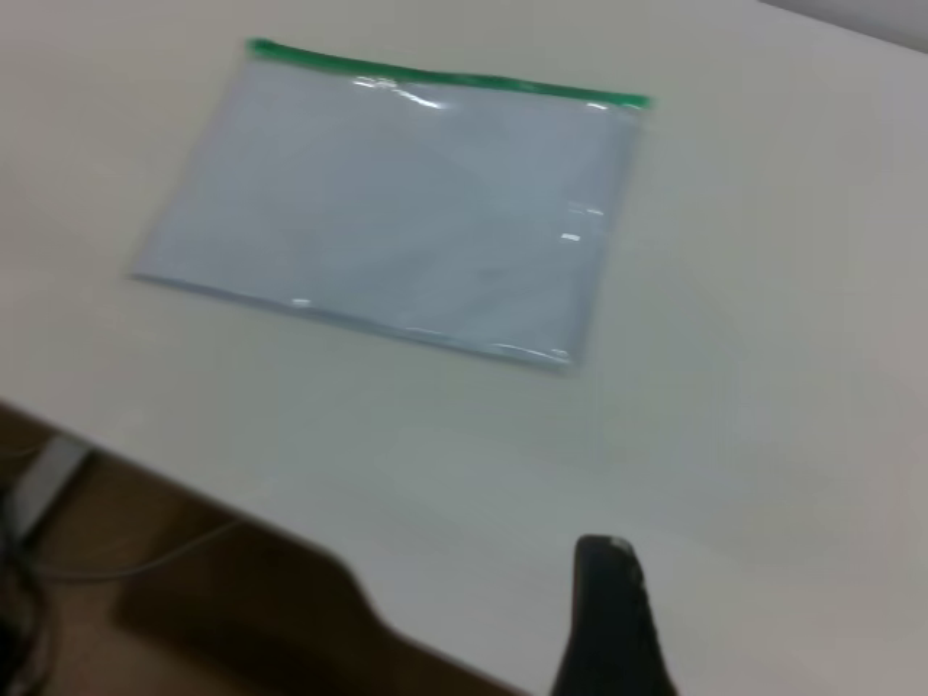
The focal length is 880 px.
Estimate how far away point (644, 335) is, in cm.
57.4
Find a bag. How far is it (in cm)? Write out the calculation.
Pixel: (408, 218)
Edges: (198, 148), (606, 236)
Size in the image = √((606 - 198)² + (236 - 148)²) = 417 px
True size ≈ 30.3 cm
Distance from the camera = focal length × true size / size in the image = 880 × 30.3 / 417 = 63.9 cm
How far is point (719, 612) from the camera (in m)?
0.492
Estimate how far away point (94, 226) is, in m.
0.618
